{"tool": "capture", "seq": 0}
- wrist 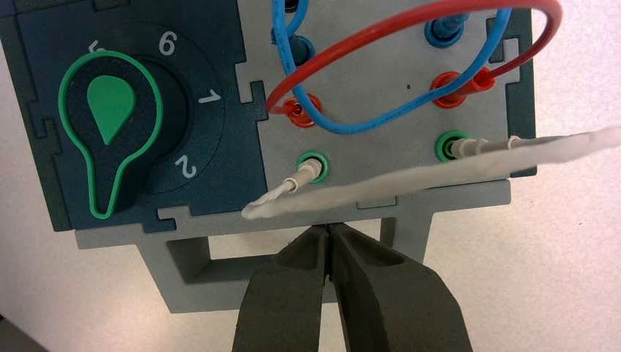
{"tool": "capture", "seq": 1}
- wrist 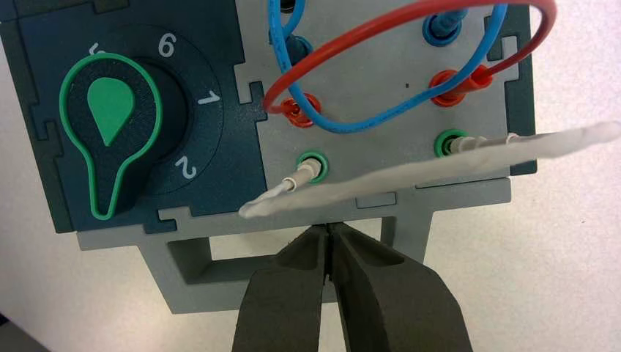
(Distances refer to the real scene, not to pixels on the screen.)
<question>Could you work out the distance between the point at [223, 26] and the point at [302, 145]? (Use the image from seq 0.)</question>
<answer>5.8 cm</answer>
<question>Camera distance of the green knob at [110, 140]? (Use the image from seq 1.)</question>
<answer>11.8 cm</answer>
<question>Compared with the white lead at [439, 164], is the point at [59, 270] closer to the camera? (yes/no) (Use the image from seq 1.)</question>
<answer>no</answer>
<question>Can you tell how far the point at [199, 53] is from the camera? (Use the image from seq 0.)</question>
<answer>13.0 cm</answer>
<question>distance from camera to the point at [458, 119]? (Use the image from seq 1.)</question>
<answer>12.2 cm</answer>
